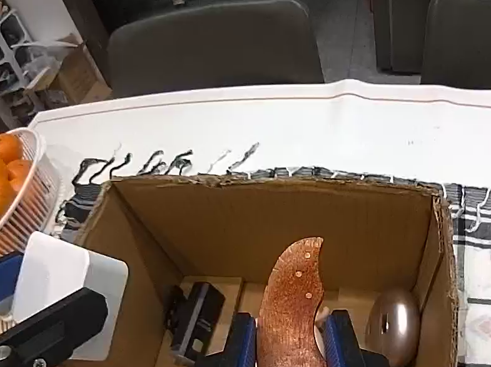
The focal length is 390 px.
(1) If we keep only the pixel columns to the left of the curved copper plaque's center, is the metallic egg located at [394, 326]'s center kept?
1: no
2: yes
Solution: 1
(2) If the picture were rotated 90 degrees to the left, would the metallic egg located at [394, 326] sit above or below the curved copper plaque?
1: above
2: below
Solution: 1
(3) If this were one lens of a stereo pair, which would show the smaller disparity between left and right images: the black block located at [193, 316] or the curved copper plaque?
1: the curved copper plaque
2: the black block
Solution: 2
